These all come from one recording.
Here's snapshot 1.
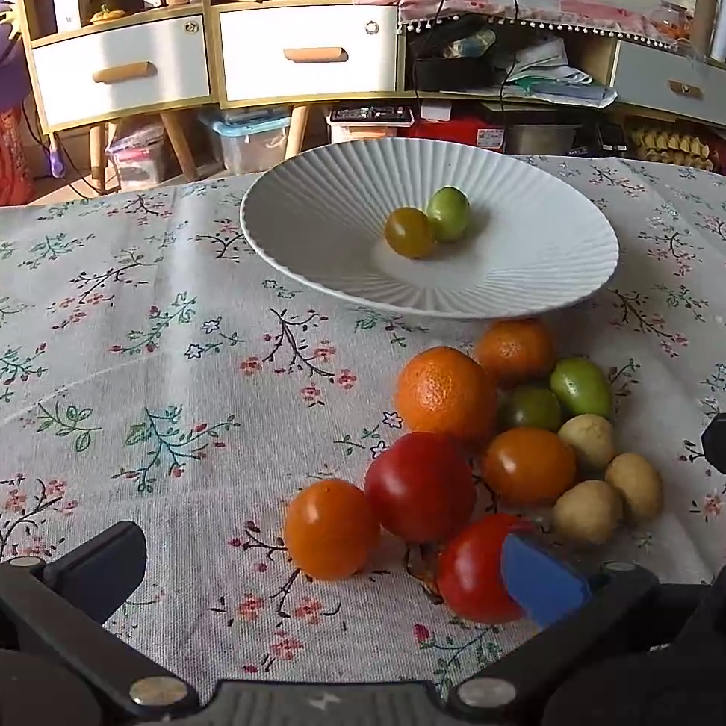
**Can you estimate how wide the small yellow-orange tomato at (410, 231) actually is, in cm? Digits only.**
2.8

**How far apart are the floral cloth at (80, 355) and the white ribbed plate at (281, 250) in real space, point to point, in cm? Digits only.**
11.6

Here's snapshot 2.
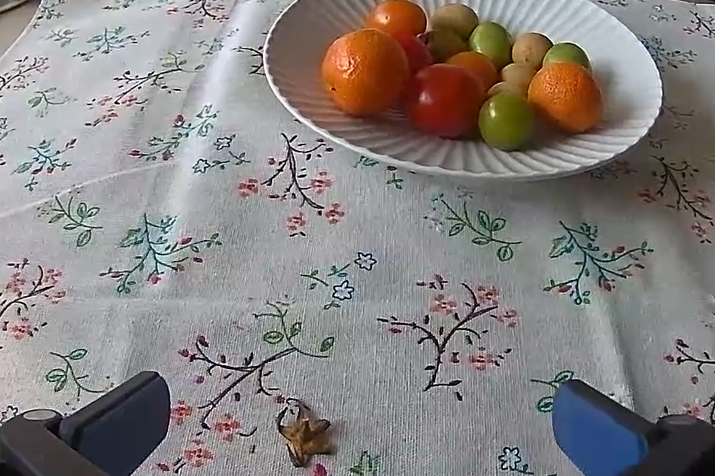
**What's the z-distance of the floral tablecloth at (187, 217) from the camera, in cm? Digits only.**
27.2

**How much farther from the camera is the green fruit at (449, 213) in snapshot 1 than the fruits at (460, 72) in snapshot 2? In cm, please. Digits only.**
4.1

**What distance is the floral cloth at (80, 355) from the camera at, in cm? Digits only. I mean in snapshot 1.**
26.6

